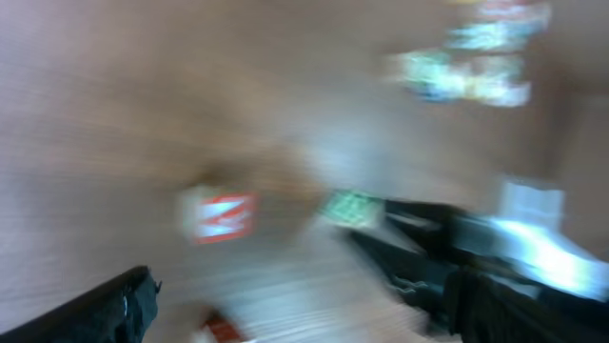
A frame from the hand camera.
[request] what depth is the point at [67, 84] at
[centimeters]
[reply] 16.6 centimeters.
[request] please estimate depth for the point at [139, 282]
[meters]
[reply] 0.087 meters.
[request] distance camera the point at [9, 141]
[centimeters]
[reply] 15.6 centimeters.
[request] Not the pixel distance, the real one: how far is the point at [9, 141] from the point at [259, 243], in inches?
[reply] 7.0 inches.
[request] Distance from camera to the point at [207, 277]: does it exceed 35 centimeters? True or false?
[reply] False.
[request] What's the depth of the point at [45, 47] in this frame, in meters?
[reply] 0.158 meters.
